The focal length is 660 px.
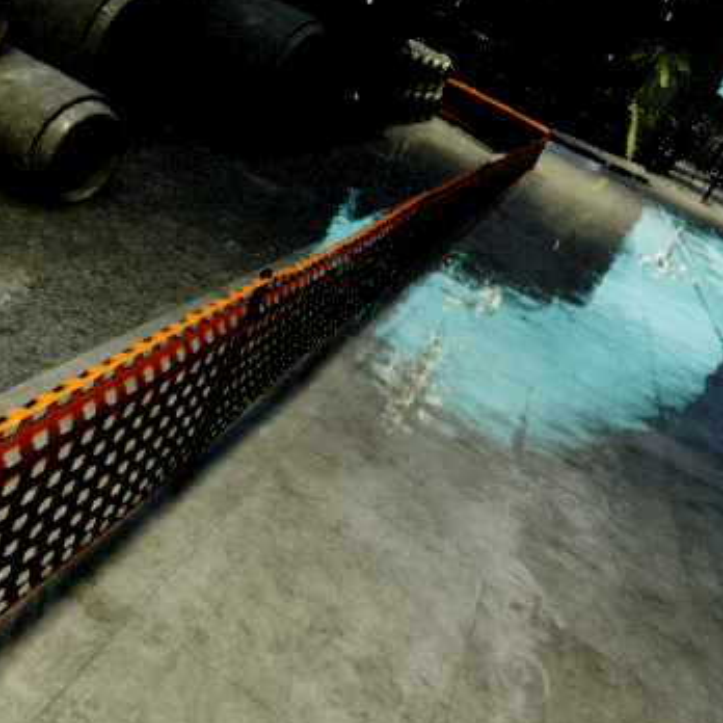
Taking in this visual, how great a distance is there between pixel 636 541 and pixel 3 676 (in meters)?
3.66

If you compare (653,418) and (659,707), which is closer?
(659,707)

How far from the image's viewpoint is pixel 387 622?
10.5ft

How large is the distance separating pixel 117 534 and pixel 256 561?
61cm

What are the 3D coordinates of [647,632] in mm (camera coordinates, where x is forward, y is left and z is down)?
(3856, -1555, 1429)

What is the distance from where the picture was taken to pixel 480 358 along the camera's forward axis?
5928 mm

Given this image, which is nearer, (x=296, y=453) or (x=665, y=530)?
(x=296, y=453)

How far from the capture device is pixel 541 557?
401 centimetres

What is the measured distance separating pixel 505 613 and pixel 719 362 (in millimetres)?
6765

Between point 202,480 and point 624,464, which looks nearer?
point 202,480

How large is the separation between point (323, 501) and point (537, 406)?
2.57m

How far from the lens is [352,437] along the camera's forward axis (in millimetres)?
4219

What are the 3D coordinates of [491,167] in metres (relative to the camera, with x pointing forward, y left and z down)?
(8.88, -1.81, -2.71)

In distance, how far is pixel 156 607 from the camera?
2808mm

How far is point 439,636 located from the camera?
128 inches

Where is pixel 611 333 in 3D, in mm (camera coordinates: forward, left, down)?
(8020, -3038, -377)

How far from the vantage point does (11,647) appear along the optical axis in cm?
248

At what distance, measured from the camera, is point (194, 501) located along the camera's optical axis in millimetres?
3311

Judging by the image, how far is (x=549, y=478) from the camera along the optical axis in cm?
474

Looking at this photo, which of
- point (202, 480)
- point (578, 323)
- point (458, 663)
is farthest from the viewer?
point (578, 323)

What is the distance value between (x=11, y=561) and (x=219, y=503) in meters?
1.18

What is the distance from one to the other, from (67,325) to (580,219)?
12.0 meters

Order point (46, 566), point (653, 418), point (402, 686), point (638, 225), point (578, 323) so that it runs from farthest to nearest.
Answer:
point (638, 225), point (578, 323), point (653, 418), point (402, 686), point (46, 566)
